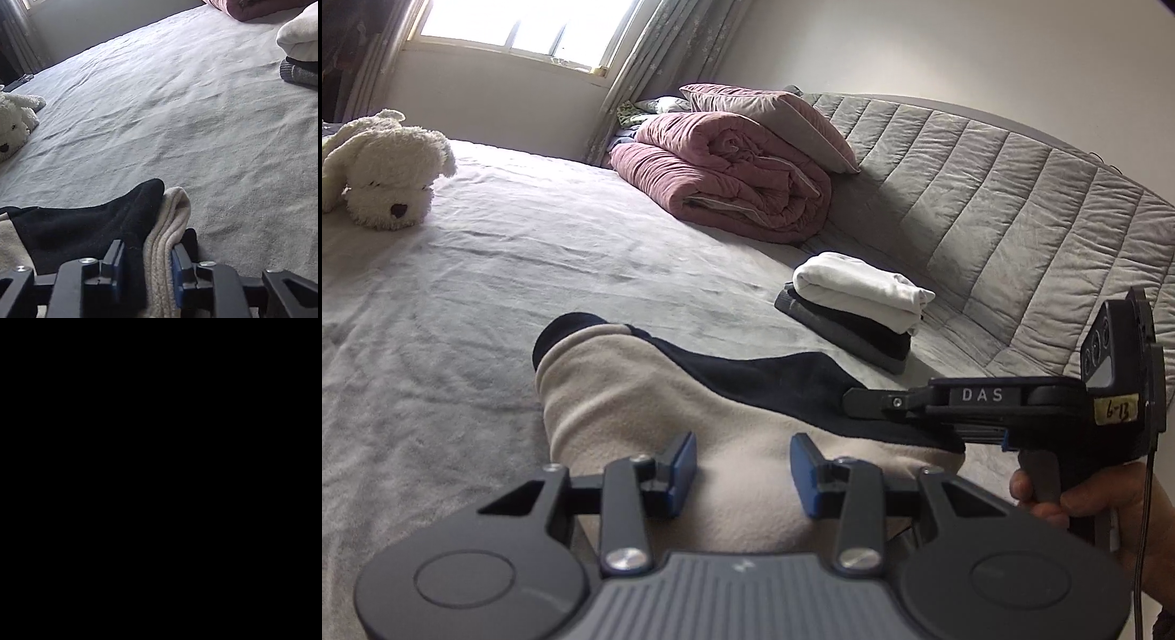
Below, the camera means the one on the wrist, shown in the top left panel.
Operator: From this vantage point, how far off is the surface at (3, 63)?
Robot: Roughly 240.9 centimetres
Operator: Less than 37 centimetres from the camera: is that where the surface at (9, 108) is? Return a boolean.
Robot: False
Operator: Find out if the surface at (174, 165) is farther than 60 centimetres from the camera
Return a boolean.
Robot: False
